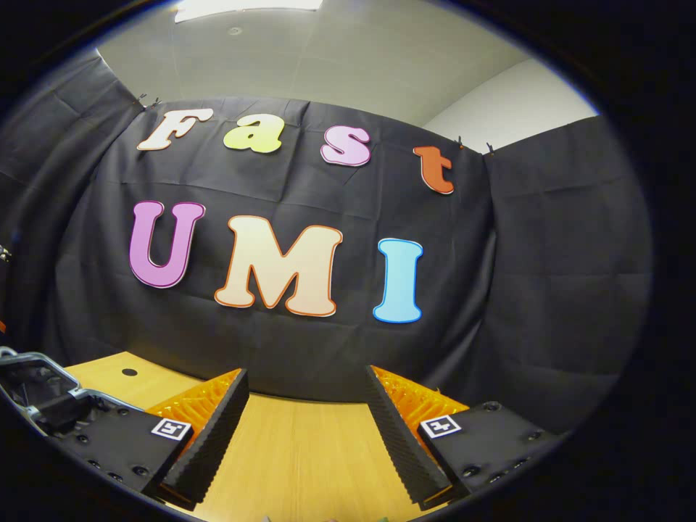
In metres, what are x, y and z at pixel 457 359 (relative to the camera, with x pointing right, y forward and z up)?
(0.448, 0.768, -0.424)

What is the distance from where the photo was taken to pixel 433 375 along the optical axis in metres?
0.743

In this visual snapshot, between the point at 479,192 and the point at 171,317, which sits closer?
the point at 171,317

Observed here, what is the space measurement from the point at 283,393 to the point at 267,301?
34.1 centimetres

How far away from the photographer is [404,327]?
2.339 ft

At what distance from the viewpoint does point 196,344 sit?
536 millimetres

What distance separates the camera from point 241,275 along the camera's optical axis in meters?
0.602

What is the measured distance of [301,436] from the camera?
1.349 ft

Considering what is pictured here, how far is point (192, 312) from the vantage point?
0.545 metres

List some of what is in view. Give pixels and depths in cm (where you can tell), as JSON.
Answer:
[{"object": "suitcase", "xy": [25, 378]}, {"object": "bare table", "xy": [301, 449]}, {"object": "black cloth wall", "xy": [496, 289], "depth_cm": 81.6}]

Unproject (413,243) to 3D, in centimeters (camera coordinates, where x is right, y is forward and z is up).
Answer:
(23.0, 78.2, 6.7)

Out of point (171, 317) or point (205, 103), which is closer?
point (171, 317)

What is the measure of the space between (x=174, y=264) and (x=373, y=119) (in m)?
1.038

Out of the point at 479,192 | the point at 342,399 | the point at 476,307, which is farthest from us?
the point at 479,192

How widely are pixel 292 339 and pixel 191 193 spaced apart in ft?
2.037

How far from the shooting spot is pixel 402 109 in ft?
5.820

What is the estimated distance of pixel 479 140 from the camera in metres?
1.165

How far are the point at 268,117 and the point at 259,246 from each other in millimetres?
639
